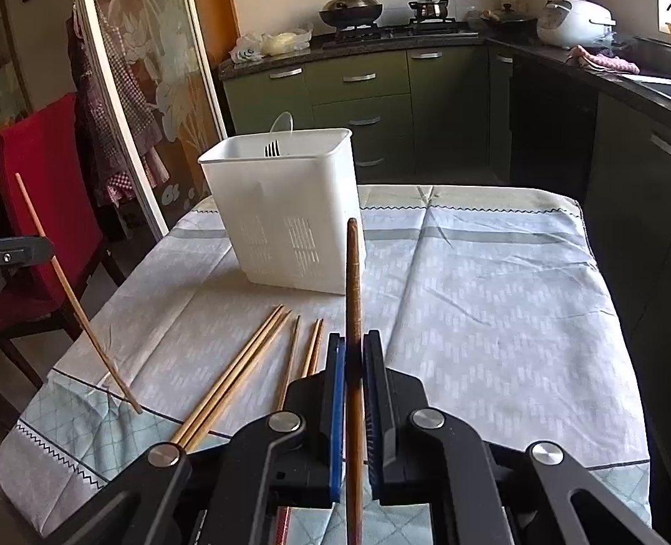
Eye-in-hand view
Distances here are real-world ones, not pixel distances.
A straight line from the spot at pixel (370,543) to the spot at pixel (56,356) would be 1.810 meters long.
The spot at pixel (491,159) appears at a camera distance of 1.857 meters.
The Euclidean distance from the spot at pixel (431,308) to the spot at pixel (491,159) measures 1.780 meters.
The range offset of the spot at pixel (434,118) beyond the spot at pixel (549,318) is 1.410 meters.
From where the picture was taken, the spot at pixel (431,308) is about 0.362 meters away.
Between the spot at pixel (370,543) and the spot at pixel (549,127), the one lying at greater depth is the spot at pixel (549,127).
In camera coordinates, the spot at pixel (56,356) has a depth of 1.419 meters.
